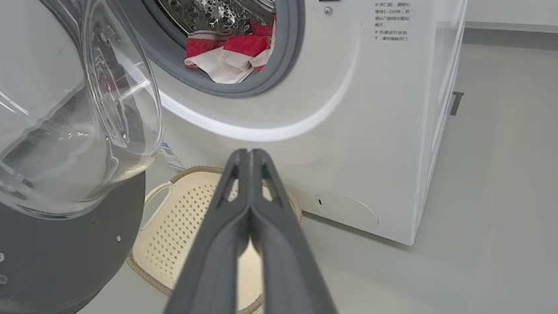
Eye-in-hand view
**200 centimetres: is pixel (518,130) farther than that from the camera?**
no

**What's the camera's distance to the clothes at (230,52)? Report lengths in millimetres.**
Close to 495 millimetres.

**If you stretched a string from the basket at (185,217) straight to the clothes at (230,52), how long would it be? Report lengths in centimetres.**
They're about 34.3 centimetres apart.

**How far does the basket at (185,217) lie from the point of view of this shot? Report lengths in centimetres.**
Close to 65.0 centimetres.

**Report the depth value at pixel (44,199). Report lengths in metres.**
About 0.247 metres.

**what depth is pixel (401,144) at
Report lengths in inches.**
That's 15.9 inches.

